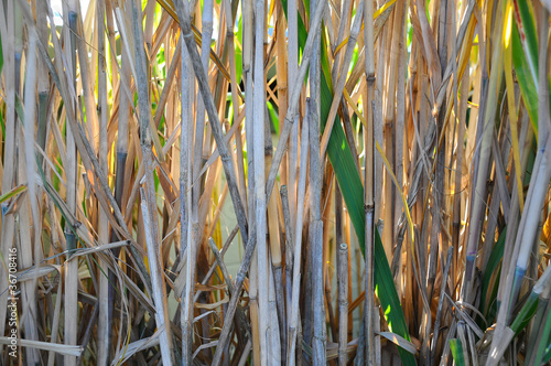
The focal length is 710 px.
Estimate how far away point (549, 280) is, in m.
1.365
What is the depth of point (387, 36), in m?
1.589
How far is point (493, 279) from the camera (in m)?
1.625
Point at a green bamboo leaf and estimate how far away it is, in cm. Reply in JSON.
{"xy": [525, 77], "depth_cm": 132.8}
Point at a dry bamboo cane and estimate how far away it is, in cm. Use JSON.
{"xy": [276, 247], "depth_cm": 150.3}
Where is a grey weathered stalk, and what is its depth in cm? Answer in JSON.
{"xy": [186, 202], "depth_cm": 147.1}
